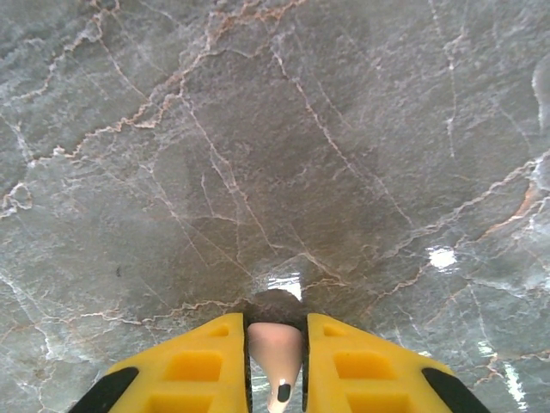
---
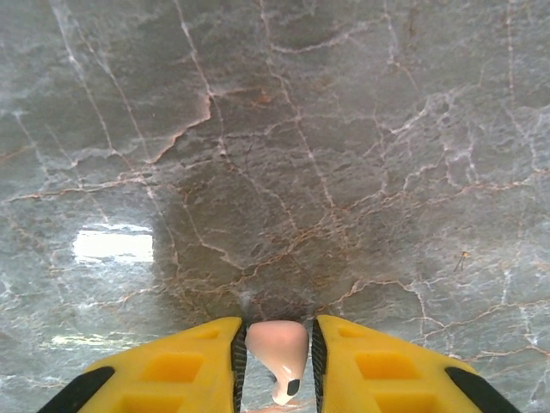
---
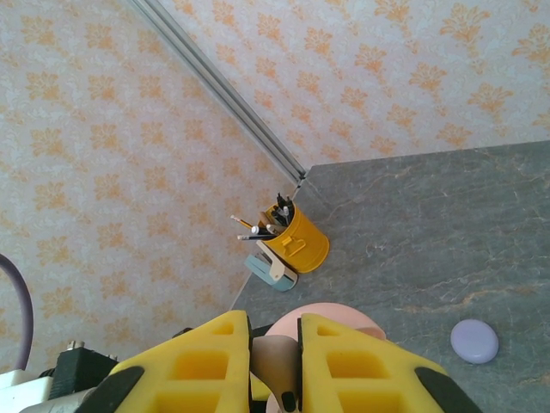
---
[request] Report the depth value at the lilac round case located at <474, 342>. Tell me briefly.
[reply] It's roughly 383 mm from the lens.
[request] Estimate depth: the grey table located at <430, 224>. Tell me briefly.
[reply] The grey table located at <430, 224> sits about 545 mm away.
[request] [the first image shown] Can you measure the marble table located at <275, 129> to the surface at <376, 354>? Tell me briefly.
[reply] Just about 52 mm.
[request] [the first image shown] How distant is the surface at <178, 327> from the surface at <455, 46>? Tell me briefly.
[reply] It's about 96 mm.
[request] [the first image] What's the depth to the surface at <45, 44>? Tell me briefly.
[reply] I'd estimate 67 mm.
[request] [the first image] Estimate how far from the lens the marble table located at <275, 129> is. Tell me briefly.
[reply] Roughly 73 mm from the viewpoint.
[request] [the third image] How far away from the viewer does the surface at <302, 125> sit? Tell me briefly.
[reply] About 776 mm.
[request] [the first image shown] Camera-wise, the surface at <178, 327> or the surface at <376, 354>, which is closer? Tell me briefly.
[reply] Pretty sure it's the surface at <376, 354>.
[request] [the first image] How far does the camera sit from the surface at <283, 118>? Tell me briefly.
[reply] It's about 72 mm away.
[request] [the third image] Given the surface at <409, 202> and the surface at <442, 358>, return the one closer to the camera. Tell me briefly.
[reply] The surface at <442, 358> is closest.
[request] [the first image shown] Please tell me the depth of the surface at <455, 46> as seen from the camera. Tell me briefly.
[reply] Depth: 65 mm.
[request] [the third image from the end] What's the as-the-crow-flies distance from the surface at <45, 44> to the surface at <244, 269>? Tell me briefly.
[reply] About 65 mm.
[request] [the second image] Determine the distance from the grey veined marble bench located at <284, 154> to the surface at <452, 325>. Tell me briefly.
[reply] Around 73 mm, point to point.
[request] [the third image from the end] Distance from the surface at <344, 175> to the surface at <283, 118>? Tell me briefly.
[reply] ~19 mm
